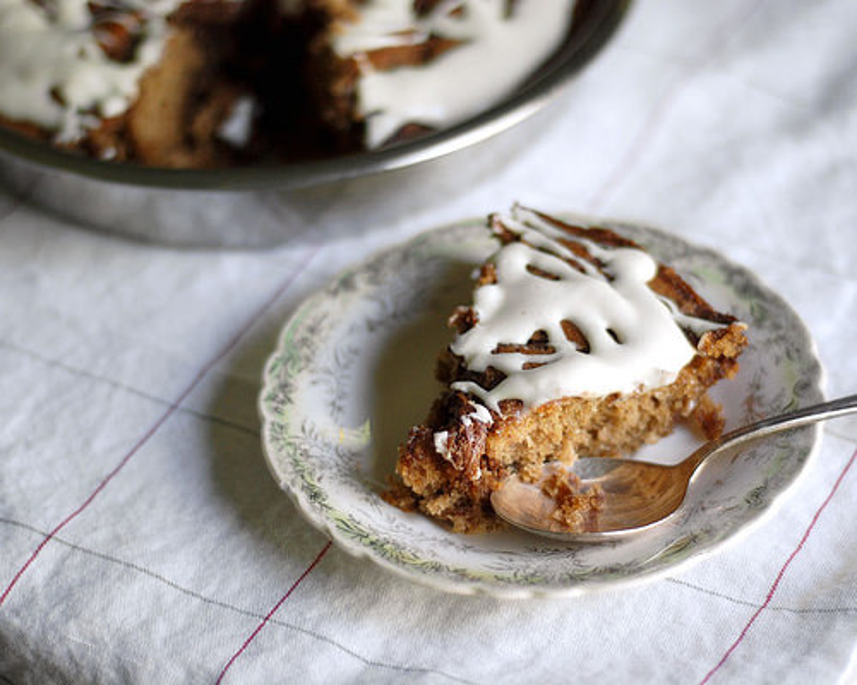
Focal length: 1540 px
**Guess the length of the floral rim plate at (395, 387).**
16.3 centimetres

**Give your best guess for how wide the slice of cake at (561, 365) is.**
7.7 centimetres

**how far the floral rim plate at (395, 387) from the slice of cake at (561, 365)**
6.1 centimetres

